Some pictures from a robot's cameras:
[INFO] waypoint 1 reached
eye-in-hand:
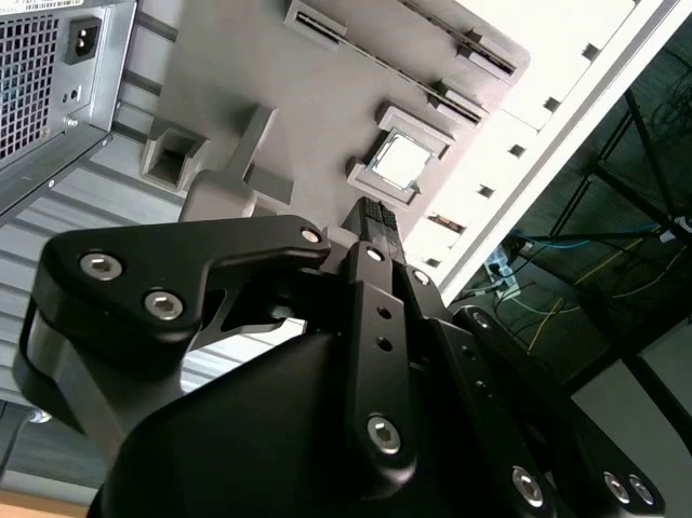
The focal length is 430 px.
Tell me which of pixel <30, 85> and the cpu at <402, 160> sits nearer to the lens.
pixel <30, 85>
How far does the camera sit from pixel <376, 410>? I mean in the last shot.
about 69mm
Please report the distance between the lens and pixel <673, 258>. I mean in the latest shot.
about 1399mm
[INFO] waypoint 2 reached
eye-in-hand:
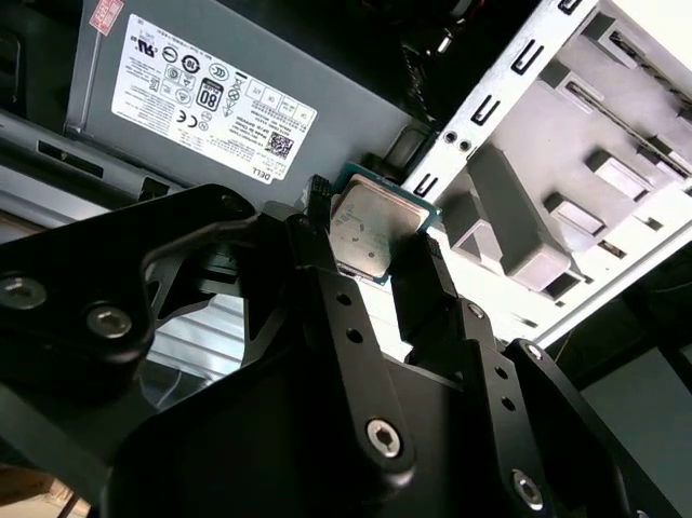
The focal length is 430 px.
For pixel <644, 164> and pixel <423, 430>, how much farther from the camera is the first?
about 276mm
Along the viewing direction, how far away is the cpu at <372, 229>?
about 150mm
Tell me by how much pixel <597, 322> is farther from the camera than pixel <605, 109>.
about 1335mm
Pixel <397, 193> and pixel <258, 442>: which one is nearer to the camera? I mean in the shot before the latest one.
pixel <258, 442>
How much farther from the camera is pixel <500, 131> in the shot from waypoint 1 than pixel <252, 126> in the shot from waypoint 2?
144mm
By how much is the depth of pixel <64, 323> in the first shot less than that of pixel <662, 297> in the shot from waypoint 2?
1514mm
